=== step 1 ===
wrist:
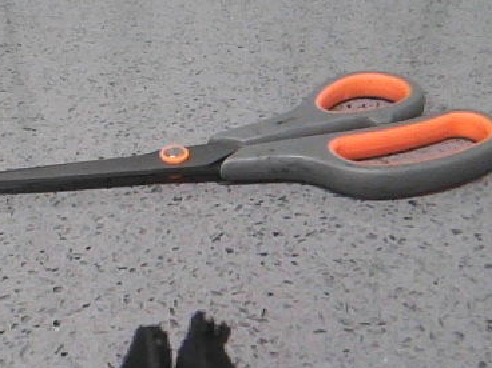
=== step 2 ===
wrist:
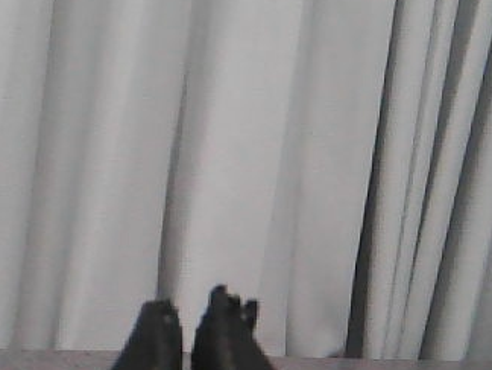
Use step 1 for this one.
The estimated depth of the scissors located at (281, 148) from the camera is 24.1 centimetres.
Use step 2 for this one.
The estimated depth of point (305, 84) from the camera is 78.3 centimetres.
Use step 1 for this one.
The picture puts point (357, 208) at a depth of 23.0 centimetres.
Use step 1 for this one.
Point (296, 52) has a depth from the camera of 33.8 centimetres.
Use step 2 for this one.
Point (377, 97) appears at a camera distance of 81.8 centimetres.
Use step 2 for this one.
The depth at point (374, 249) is 86.4 centimetres.
